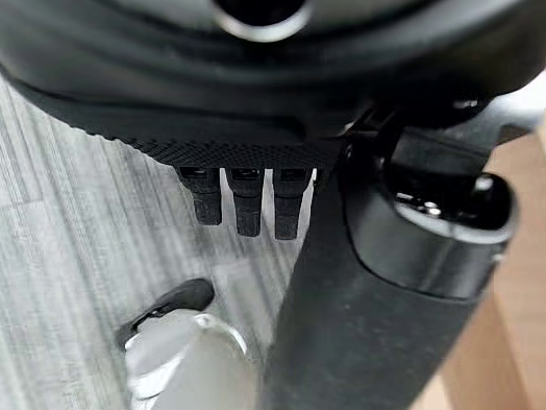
Of the spot at (82, 290) and the spot at (367, 216), nearest the camera position is the spot at (367, 216).
The direct distance between the spot at (367, 216) and the spot at (142, 290) works out to 0.62 meters.
Measured from the camera, the spot at (26, 297) is 0.54 meters away.
The straight-line distance between the spot at (243, 243) and the spot at (26, 297) is 0.39 meters.
The spot at (142, 290) has a depth from the camera of 0.60 meters.
Between the spot at (243, 243) and the spot at (301, 310), the one more in the foreground is the spot at (301, 310).
In this image, the depth of the spot at (393, 320) is roughly 0.07 meters.
